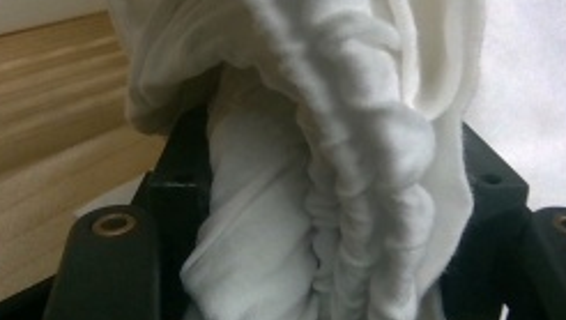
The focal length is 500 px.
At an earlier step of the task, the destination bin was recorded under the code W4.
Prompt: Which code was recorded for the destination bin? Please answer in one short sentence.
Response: The destination bin was recorded under the code W4.

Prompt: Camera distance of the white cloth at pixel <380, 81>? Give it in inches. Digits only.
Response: 2.5

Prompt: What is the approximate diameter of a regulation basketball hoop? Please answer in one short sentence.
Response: A regulation basketball hoop is about 46 centimetres (18 inches) in diameter.

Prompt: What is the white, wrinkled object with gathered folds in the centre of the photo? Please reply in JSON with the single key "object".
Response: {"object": "cloth"}

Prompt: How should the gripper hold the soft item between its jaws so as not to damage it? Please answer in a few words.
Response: Gently, without pulling hard.

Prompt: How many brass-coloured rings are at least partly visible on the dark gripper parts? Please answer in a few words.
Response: Two rings.

